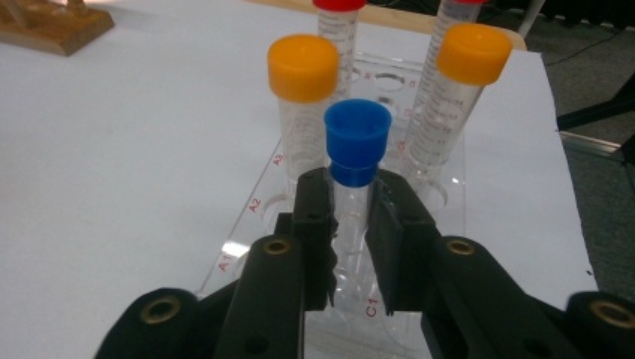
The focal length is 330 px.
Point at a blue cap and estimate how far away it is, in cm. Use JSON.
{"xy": [358, 118], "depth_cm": 6.5}
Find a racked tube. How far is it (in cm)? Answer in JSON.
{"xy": [475, 50], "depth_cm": 9.7}
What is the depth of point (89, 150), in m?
0.230
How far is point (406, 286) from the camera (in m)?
0.077
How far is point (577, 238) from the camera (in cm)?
19.5
